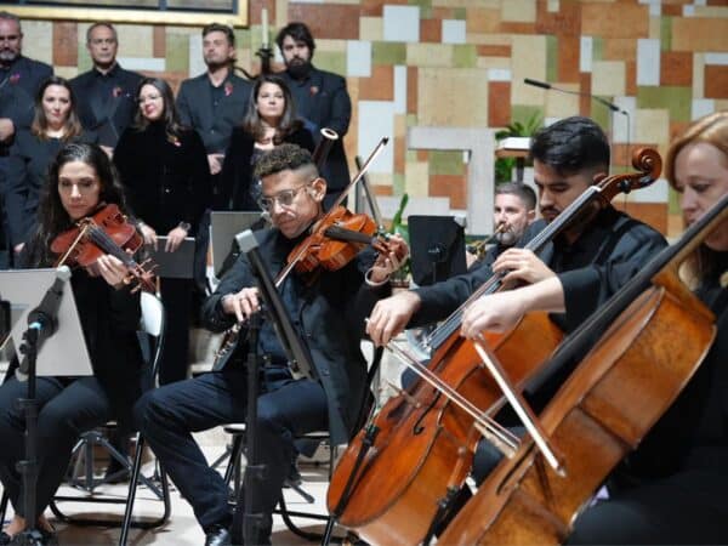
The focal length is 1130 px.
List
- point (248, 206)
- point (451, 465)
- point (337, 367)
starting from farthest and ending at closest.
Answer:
point (248, 206)
point (337, 367)
point (451, 465)

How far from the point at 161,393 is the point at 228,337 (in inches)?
9.3

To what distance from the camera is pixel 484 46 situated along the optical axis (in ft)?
23.6

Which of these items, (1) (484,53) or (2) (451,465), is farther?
(1) (484,53)

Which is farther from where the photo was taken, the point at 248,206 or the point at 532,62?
the point at 532,62

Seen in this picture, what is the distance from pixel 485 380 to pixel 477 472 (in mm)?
232

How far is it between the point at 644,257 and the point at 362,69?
4.98m

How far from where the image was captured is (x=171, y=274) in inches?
154

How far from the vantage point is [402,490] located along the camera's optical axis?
7.26ft

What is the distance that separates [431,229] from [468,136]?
2074 millimetres

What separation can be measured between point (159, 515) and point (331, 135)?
4.44 feet

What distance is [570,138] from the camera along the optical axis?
2.40 meters

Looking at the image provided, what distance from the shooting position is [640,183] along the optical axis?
7.72 feet

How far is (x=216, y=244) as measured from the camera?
155 inches

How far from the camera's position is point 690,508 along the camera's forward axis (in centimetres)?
172

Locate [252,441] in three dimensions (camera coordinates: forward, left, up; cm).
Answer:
(262, 26, -39)

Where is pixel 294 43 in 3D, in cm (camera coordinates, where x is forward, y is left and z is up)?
(595, 37, 121)

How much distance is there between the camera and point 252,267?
2439 millimetres

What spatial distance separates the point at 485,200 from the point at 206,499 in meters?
2.91

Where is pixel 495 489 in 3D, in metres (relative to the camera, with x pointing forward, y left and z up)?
(1.78, -0.21, -0.34)

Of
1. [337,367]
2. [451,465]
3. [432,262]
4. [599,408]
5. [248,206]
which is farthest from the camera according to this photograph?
[248,206]

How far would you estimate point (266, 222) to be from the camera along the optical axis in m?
3.78
